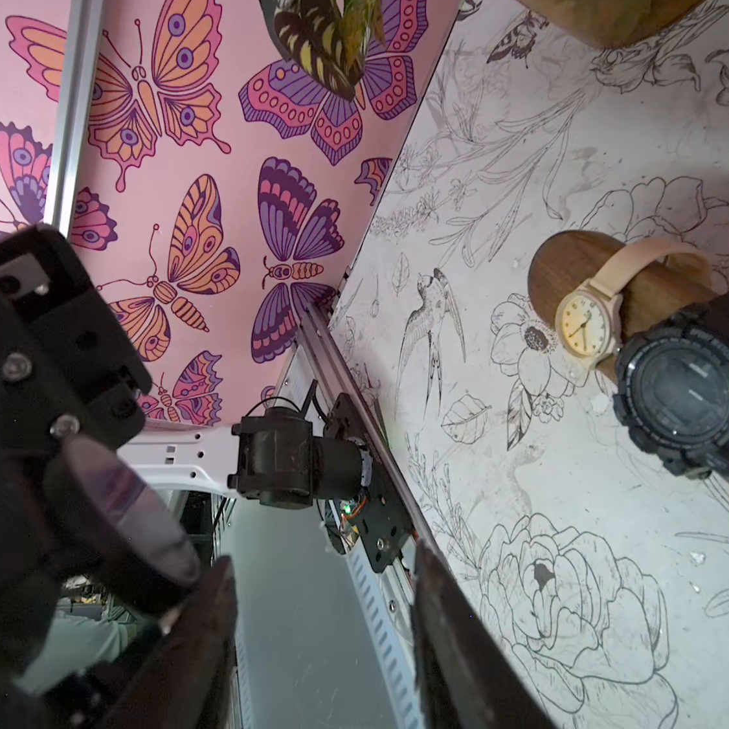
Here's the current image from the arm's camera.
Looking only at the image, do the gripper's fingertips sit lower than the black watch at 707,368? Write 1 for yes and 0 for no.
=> 1
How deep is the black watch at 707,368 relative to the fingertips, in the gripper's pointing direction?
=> about 2.7 inches
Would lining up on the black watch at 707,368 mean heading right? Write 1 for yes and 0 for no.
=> 1
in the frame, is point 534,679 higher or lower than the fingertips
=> lower
